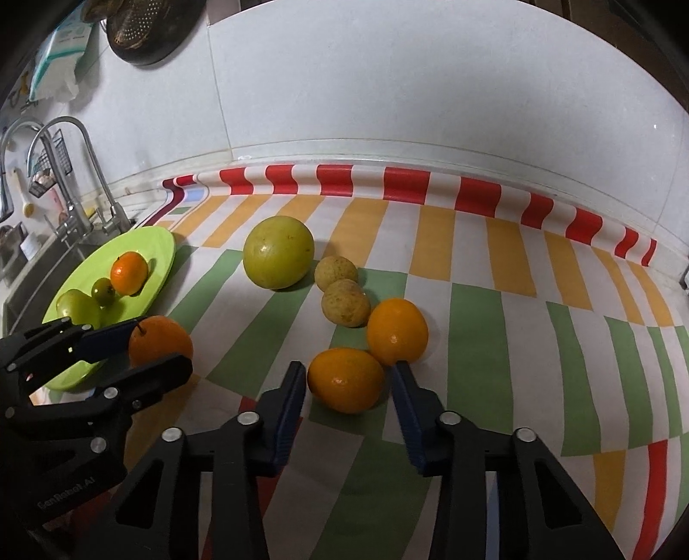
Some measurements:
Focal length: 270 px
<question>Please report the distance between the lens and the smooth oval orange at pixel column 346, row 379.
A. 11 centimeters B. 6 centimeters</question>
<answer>A.</answer>
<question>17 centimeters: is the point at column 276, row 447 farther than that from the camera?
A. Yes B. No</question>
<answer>B.</answer>
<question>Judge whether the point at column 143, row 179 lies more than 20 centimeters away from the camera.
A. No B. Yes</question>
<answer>B.</answer>
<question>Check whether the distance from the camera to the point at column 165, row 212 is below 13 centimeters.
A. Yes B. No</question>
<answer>B.</answer>
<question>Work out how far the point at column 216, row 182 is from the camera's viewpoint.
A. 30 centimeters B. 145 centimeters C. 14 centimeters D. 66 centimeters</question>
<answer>A.</answer>
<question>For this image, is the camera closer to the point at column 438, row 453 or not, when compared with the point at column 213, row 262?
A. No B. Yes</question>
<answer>B.</answer>
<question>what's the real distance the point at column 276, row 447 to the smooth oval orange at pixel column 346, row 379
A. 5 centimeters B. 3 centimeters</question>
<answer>A.</answer>
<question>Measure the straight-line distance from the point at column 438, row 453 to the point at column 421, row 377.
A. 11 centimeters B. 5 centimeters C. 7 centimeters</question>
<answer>C.</answer>
